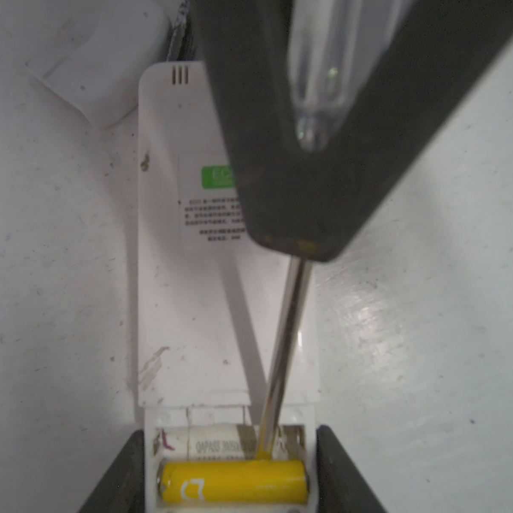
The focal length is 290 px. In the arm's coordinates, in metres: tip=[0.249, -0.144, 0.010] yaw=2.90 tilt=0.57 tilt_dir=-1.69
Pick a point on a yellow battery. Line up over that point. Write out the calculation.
Yellow battery: at (192, 482)
Going straight down, the gripper lands at: (217, 444)
Gap right in the picture ≈ -0.006 m
Gap up in the picture ≈ -0.001 m
Picture right, in the arm's axes = (cos(yaw), sin(yaw)) = (cos(2.90), sin(2.90)) = (-0.971, 0.239)
Picture up, in the arm's axes = (-sin(yaw), cos(yaw)) = (-0.239, -0.971)
Move = gap right × picture right + gap up × picture up = -0.006 × (-0.971, 0.239) + (-0.001) × (-0.239, -0.971) = (0.006, 0.000) m
New position = tip + move = (0.249, -0.144) + (0.006, 0.000) = (0.255, -0.144) m
Distance to move = √(0.006² + 0.000²) = 0.006 m
Already lined up (within 0.02 m)? 0.006 < 0.02, so yes
